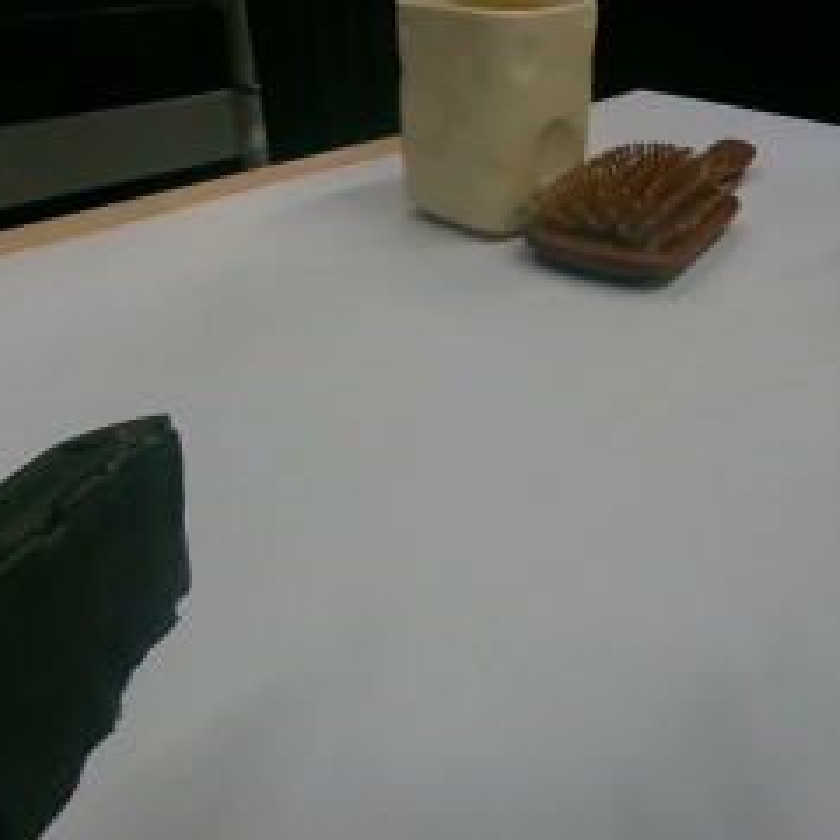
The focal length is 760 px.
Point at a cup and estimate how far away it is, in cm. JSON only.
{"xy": [495, 54], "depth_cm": 35.1}
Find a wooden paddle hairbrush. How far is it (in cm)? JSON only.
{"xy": [638, 208], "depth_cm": 36.2}
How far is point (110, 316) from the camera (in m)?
0.329
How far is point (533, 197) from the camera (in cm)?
39.9
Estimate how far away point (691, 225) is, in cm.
37.2
